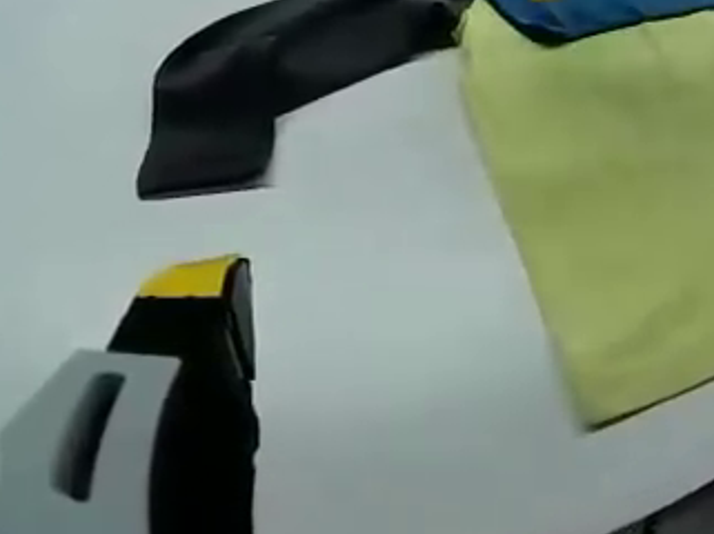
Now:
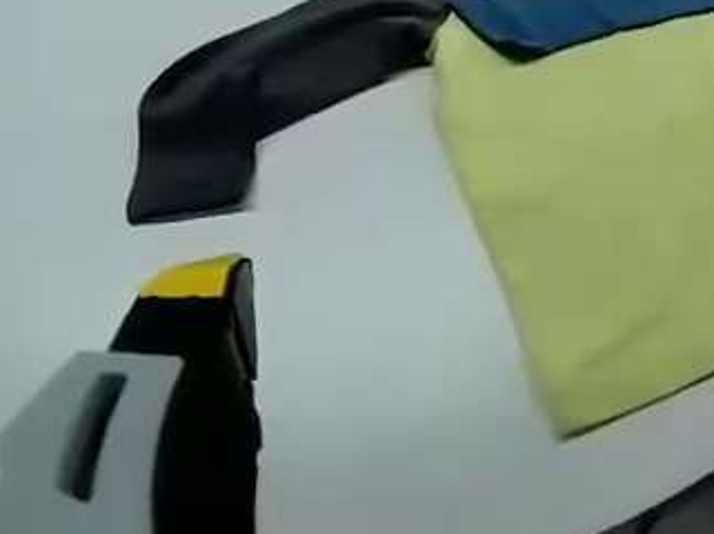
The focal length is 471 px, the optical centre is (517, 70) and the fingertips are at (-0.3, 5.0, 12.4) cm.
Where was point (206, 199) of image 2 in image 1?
[222, 174]
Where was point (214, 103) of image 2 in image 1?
[233, 77]
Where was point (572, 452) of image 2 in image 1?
[597, 443]
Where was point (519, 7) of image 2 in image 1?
out of view
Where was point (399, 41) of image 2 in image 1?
[426, 20]
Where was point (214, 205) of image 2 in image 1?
[231, 181]
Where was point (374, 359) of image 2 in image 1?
[395, 341]
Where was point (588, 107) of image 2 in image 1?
[615, 95]
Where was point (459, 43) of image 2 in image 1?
[486, 25]
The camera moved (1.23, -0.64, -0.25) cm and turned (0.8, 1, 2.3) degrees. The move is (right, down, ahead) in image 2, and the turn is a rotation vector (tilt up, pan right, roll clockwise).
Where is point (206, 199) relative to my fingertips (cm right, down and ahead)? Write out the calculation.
In image 1: (222, 174)
Lens distortion: too large to triangulate
Depth ≈ 21.9 cm
Right of the camera ≈ -17.7 cm
Down from the camera ≈ 7.3 cm
From the fingertips = (right, down, depth) - fingertips = (-17.7, 7.3, 21.9) - (-0.3, 5.0, 12.4) = (-17.4, 2.3, 9.5) cm
Would the fingertips close on that exact spot? no
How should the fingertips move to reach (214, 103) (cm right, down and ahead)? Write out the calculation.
In image 1: (233, 77)
Lens distortion: too large to triangulate
Depth ≈ 25.7 cm
Right of the camera ≈ -19.4 cm
Down from the camera ≈ 2.1 cm
From the fingertips = (right, down, depth) - fingertips = (-19.4, 2.1, 25.7) - (-0.3, 5.0, 12.4) = (-19.1, -2.9, 13.3) cm
Would the fingertips close on that exact spot? no
